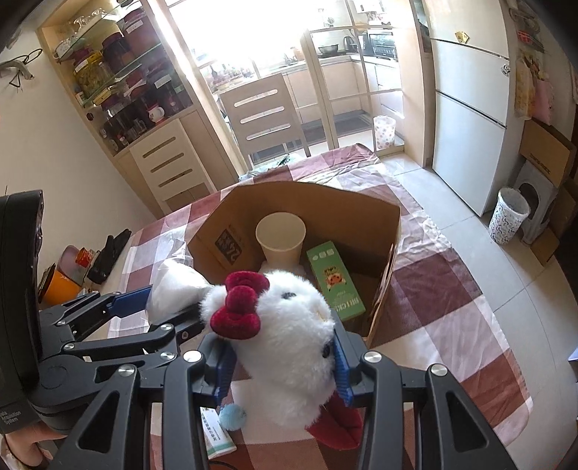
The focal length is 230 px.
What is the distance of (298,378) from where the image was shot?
0.243ft

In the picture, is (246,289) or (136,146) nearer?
(246,289)

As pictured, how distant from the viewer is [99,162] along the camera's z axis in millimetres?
951

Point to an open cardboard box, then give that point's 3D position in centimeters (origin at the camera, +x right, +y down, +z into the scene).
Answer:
[361, 206], at (8.5, -3.4, 26.0)

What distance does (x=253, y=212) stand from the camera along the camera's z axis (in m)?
0.354

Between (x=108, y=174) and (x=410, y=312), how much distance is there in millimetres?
1524

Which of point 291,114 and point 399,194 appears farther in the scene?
point 291,114

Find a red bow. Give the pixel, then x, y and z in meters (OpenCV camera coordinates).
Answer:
(242,306), at (-0.017, 0.026, 0.081)

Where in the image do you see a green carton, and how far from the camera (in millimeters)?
[334,281], 280 millimeters

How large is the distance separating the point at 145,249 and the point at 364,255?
60.3 cm

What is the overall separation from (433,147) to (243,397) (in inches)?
74.03

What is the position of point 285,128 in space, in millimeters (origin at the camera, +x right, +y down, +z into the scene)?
(-17, -580, 1160)

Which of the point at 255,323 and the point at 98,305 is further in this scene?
the point at 98,305

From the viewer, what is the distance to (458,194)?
1.266 metres

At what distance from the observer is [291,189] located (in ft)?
1.014

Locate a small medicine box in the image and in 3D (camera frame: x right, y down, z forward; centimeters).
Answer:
[217, 438], at (-9.6, 27.4, 20.8)

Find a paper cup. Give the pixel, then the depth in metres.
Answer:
(281, 236), 0.341 metres

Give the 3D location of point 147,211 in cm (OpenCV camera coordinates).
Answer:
(-95.7, -17.3, 133.8)

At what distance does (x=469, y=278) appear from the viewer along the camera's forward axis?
29.3 centimetres

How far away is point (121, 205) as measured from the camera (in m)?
1.104

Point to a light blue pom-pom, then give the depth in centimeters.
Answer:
(232,418), 23.2 centimeters

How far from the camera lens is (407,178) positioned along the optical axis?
152.9 cm

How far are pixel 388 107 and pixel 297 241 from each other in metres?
2.097
